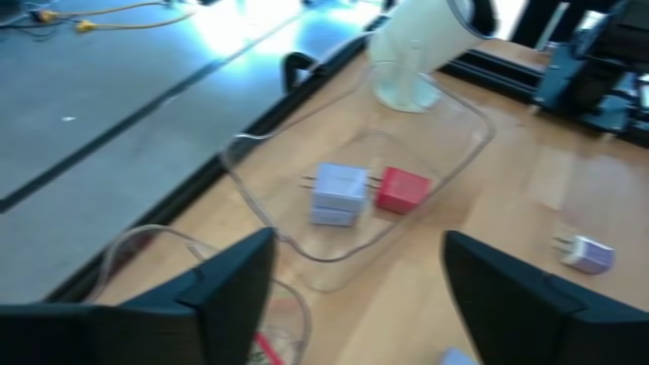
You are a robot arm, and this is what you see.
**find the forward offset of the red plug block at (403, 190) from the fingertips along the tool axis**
0.266 m

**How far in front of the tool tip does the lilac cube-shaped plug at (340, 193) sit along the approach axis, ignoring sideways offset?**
0.234 m

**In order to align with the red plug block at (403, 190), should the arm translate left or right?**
right

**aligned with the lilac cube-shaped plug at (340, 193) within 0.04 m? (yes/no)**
no

